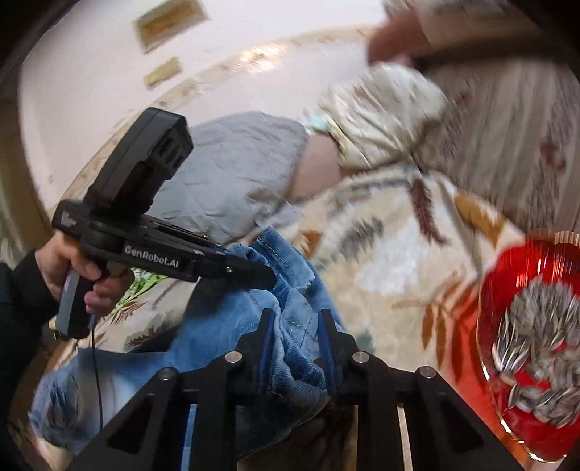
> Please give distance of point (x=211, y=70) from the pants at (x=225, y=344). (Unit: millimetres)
969 millimeters.
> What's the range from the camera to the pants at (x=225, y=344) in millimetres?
154 millimeters.
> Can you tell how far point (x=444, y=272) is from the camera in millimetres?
210 millimeters.
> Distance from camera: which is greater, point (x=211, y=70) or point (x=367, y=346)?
Point (x=211, y=70).
